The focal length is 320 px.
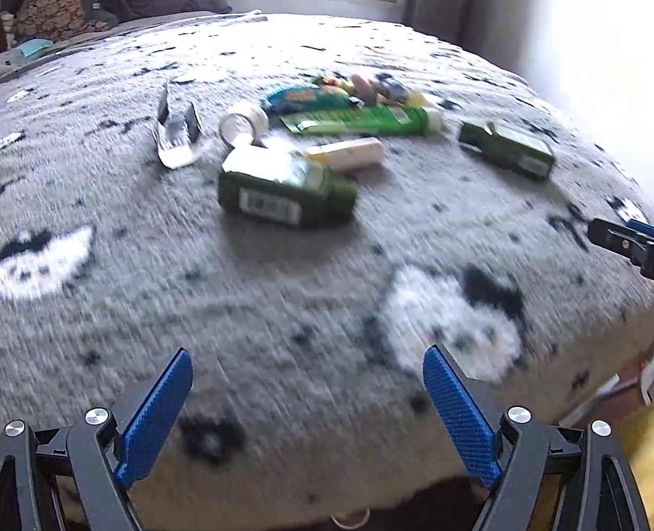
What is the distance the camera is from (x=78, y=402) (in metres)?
0.11

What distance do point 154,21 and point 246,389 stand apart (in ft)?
5.08

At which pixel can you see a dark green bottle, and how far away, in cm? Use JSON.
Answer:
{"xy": [286, 189], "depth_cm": 17.3}

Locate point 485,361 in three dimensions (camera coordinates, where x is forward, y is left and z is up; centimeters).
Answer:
(14.9, -8.3, -5.0)

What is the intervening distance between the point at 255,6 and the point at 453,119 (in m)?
1.49

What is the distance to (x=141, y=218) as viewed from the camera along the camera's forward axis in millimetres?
177

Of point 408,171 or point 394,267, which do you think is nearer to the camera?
point 394,267

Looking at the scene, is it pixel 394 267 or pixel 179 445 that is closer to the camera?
pixel 179 445

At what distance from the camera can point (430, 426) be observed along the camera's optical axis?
5.39 inches

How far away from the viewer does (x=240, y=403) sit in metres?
0.12

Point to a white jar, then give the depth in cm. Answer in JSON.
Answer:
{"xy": [243, 123], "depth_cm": 22.2}

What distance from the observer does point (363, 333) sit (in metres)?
0.15

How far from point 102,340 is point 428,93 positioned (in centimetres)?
46.9

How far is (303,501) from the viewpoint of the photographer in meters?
0.12

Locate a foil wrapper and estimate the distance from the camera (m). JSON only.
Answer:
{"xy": [178, 139], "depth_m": 0.243}

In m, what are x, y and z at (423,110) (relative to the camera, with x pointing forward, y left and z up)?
(0.299, -0.102, 0.160)

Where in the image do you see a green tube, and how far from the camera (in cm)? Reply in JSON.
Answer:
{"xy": [362, 121], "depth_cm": 28.5}

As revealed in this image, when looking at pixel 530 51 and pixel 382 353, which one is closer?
pixel 382 353

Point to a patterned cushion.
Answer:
[62,8]

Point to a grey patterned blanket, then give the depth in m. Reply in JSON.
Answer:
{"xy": [256, 303], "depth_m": 0.149}

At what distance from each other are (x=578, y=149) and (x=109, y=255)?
639 mm

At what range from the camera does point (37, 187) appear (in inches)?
7.50

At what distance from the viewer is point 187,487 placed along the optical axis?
0.11 meters
